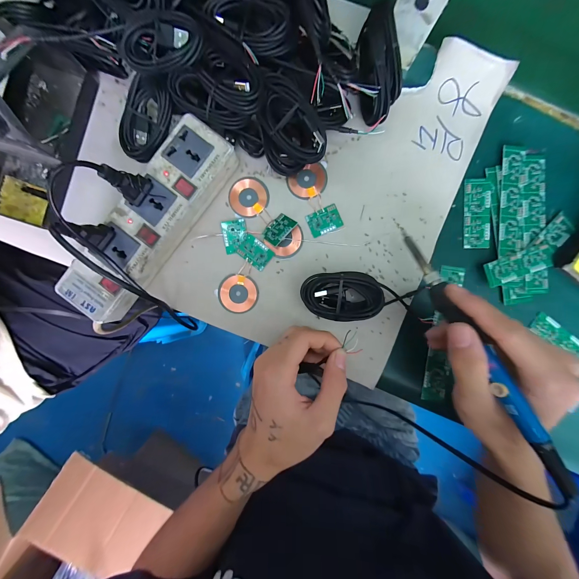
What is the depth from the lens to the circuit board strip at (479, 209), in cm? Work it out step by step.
Edges: (478, 178), (475, 249)
Physical size across the view ~ 7.4 cm
Size in pixels = sqrt((478 - 475)**2 + (249 - 178)**2) = 71 px
Focal length ~ 240 px
Distance = focal length * physical size / size in pixels = 240 * 7.4 / 71 = 25.0 cm
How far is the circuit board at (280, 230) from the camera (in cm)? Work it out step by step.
Edges: (289, 217), (267, 242)
Physical size across the view ~ 3.4 cm
Size in pixels = sqrt((289 - 267)**2 + (242 - 217)**2) = 33 px
Distance = focal length * physical size / size in pixels = 240 * 3.4 / 33 = 24.7 cm
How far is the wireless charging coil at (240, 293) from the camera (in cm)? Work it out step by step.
Edges: (217, 293), (258, 293)
Physical size across the view ~ 4.3 cm
Size in pixels = 258 - 217 = 41 px
Distance = focal length * physical size / size in pixels = 240 * 4.3 / 41 = 25.2 cm
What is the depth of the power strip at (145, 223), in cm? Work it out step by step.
Edges: (216, 133), (81, 313)
Physical size across the view ~ 22.2 cm
Size in pixels = sqrt((216 - 81)**2 + (313 - 133)**2) = 225 px
Distance = focal length * physical size / size in pixels = 240 * 22.2 / 225 = 23.7 cm
